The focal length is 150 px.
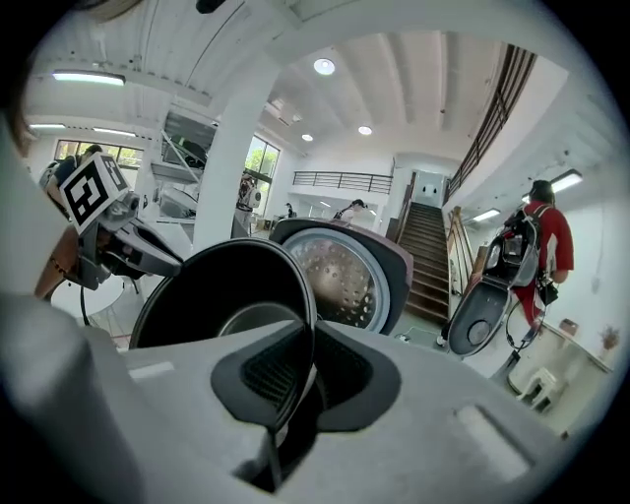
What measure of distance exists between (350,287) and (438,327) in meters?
2.519

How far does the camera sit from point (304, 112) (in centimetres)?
445.6

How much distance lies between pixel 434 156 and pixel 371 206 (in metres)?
3.075

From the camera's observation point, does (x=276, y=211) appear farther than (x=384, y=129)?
Yes

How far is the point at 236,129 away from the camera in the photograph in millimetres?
909

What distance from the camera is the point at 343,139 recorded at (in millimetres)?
5546

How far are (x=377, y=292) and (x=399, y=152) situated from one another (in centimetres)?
662.1

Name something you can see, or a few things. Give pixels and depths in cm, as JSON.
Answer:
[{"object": "pot", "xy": [227, 296], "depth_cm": 18.4}]

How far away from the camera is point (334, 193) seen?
6.172 m

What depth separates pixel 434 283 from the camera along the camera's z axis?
7.119 feet

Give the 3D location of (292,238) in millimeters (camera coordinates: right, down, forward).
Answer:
(-32, -17, 266)

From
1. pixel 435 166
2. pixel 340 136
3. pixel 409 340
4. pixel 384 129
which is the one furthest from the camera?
pixel 340 136

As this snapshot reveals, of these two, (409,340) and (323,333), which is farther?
(409,340)

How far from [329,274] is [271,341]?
0.183m

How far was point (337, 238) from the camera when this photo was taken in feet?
0.737

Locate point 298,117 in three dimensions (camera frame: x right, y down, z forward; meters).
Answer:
(-0.453, -5.115, 4.715)

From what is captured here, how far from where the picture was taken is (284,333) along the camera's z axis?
0.086 m

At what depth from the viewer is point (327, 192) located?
6327 millimetres
